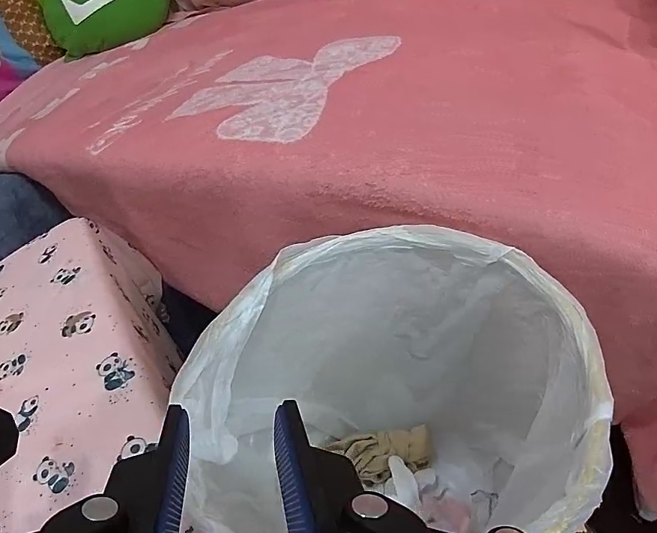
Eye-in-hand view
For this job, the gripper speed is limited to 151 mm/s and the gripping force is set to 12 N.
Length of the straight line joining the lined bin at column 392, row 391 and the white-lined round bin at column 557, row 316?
I'd say 20.7 centimeters.

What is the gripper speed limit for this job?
The gripper speed limit for this job is 151 mm/s.

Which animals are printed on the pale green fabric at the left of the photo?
The fabric at the left is pale pink rather than pale green, and it is printed with pandas.

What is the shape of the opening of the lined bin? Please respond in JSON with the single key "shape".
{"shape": "round"}

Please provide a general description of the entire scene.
A round bin with a white plastic liner stands open in front of a surface covered by a pink blanket, and a crumpled tan item and some pale scraps lie inside it. To the left is a pale pink fabric printed with pandas, and a green cushion-like object is visible at the upper left. Two dark gripper jaws extend into view from the bottom of the photo.

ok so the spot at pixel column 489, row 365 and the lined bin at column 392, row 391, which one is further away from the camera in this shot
That's the lined bin at column 392, row 391.

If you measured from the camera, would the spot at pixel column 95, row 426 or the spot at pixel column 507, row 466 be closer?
Should be the spot at pixel column 95, row 426.

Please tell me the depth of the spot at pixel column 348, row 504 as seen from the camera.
7.8 centimeters, roughly.

